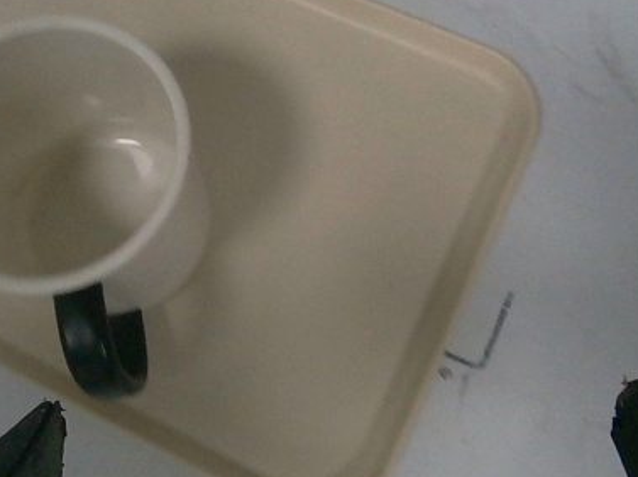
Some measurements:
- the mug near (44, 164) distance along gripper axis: 20.4 cm.
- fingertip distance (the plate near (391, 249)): 20.2 cm.
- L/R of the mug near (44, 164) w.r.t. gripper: Left.
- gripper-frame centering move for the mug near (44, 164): Left 10.3 cm; down 4.6 cm.
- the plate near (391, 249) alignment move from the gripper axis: Right 5.0 cm; down 7.6 cm.
